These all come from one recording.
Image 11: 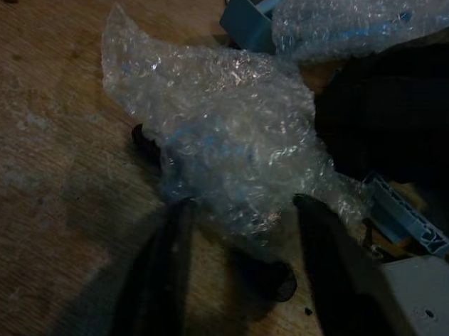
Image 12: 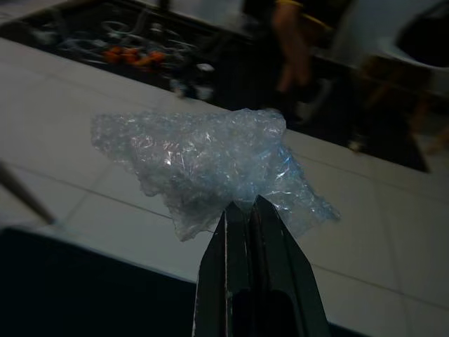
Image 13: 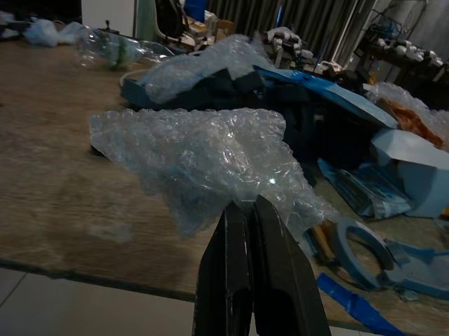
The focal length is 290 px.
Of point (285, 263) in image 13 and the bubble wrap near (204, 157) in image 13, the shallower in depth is point (285, 263) in image 13.
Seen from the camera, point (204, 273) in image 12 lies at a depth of 3 inches.
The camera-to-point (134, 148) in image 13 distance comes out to 5 inches.
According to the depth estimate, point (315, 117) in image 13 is 14 inches from the camera.
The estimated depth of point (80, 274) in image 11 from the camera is 4 inches.
